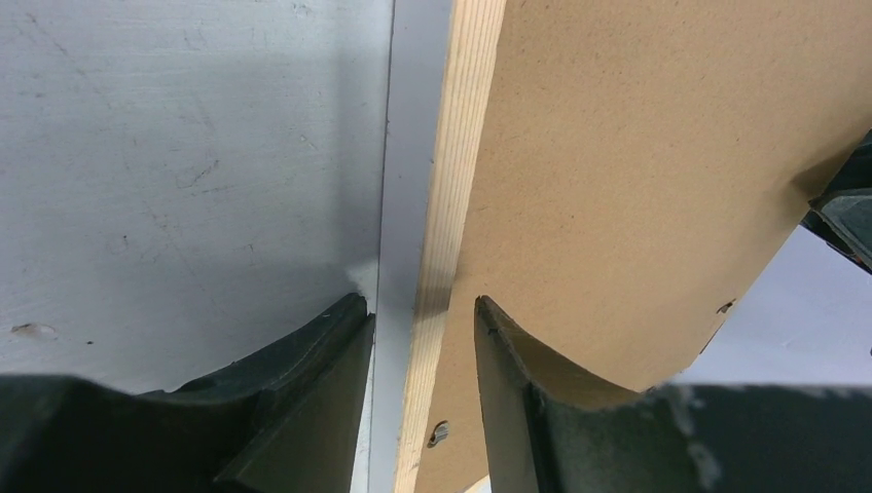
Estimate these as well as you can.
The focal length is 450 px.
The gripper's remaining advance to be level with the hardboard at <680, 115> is 2.6 in.
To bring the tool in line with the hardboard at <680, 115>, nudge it right.
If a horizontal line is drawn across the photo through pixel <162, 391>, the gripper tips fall above it.
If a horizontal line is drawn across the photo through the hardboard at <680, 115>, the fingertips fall below it.
